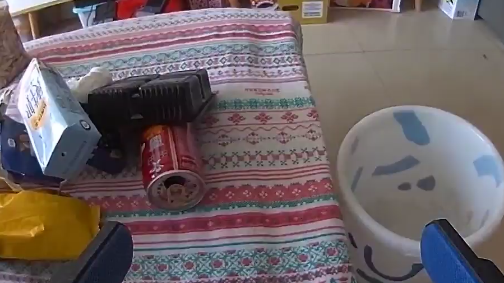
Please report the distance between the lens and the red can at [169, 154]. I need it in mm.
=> ~253mm
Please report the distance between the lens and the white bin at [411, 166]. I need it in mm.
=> ~436mm
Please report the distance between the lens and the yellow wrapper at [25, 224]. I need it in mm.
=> ~205mm
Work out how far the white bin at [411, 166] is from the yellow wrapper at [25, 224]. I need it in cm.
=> ~43.9cm
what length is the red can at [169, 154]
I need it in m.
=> ~0.071m
